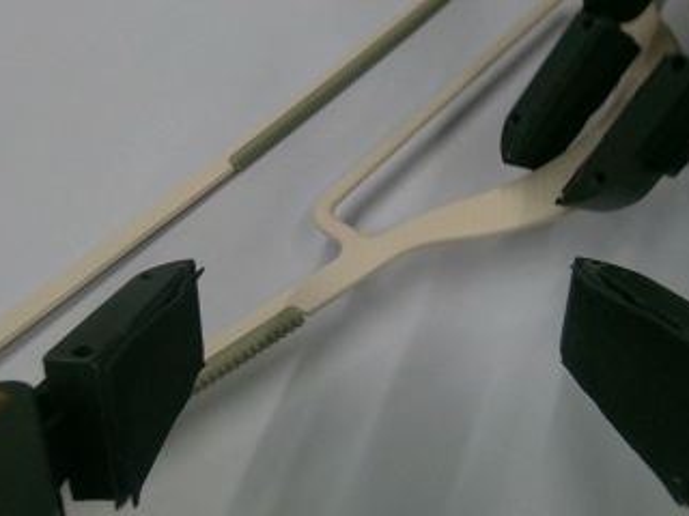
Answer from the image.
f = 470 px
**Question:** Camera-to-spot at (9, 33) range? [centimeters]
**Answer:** about 24.9 cm

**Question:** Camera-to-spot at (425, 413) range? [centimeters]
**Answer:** about 12.8 cm

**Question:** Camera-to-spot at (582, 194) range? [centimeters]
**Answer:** about 11.7 cm

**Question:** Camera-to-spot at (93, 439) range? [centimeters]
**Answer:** about 6.5 cm

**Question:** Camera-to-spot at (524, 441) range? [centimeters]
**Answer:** about 12.2 cm

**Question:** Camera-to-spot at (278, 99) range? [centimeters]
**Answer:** about 19.7 cm

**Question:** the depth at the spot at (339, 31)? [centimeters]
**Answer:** about 21.5 cm

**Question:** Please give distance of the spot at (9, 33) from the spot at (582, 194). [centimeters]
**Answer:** about 29.5 cm

